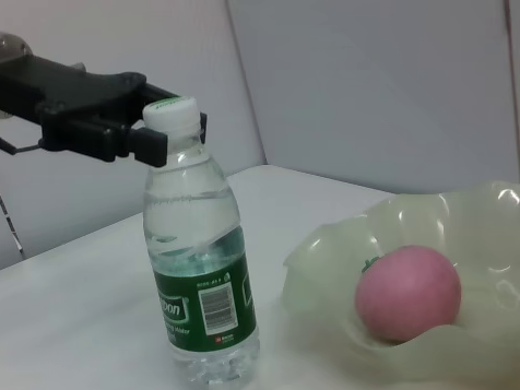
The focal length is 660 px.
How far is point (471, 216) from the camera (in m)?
0.502
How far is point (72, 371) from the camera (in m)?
0.535
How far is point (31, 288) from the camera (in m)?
0.724
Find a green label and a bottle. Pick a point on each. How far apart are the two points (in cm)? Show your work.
Green label: at (208, 310), depth ~ 41.6 cm
Bottle: at (193, 232), depth ~ 39.6 cm
Offset across the image ~ 5.0 cm
Depth offset = 41.6 - 39.6 = 2.0 cm
Distance = sqrt(offset across the image**2 + depth offset**2) = sqrt(5.0**2 + 2.0**2) = 5.4 cm
